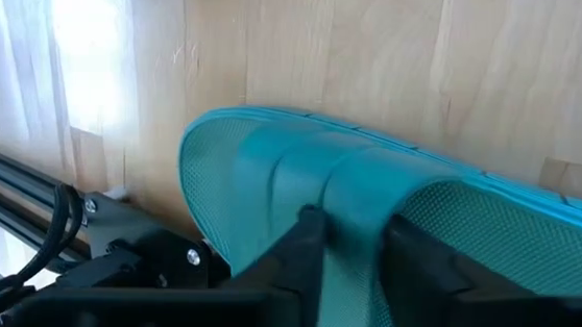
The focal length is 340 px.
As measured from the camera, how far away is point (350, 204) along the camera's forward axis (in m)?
0.10

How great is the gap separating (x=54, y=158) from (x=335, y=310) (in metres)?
0.31

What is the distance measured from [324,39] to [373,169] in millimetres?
72

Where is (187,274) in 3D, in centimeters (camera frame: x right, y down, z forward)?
(-6.3, 6.7, 20.7)

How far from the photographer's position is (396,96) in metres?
0.13

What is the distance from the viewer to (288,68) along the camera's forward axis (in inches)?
6.26

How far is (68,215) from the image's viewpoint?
0.24m

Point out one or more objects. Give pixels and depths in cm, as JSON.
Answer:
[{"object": "green slide", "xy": [349, 193], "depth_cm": 9.9}]

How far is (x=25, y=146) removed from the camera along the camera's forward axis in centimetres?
34.4

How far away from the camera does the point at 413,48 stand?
0.13m

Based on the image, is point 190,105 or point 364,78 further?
point 190,105

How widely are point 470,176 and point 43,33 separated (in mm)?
331

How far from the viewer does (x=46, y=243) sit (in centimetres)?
22.3

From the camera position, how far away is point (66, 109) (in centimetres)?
28.6

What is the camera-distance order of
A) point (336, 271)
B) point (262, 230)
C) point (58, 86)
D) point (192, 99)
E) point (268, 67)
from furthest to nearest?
1. point (58, 86)
2. point (192, 99)
3. point (268, 67)
4. point (262, 230)
5. point (336, 271)

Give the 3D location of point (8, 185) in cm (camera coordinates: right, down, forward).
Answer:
(-27.8, 2.2, 34.5)

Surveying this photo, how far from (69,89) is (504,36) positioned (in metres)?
0.30

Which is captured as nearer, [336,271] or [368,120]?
[336,271]
